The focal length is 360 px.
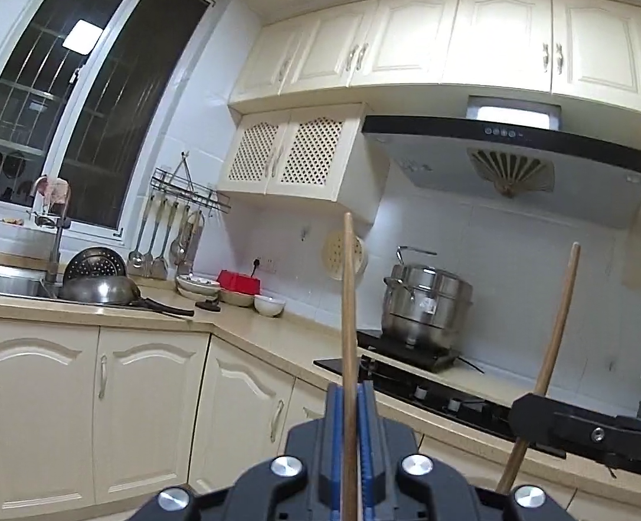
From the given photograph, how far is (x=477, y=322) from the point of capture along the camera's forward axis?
1293 millimetres

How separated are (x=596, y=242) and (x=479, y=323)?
57.1 cm

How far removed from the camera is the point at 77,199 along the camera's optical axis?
1.338 metres

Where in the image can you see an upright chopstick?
(349, 322)

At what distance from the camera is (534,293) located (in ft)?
3.896

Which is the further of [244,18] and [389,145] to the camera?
[244,18]

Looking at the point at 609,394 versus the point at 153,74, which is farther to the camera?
the point at 153,74

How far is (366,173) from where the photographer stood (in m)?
1.488

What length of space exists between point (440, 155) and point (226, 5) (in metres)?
1.430

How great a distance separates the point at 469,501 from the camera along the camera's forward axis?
59 mm

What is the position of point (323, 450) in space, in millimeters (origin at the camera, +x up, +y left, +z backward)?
(-47, 0, -82)

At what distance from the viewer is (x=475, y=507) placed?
0.187ft

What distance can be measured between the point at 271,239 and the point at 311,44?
1.032m

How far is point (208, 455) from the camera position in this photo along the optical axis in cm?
118.1

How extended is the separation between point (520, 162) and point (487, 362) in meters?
0.745

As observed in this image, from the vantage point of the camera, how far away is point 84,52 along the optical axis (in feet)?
3.796

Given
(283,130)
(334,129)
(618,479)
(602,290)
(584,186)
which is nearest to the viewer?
(618,479)

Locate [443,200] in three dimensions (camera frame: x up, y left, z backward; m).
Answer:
(0.261, -0.513, -1.462)
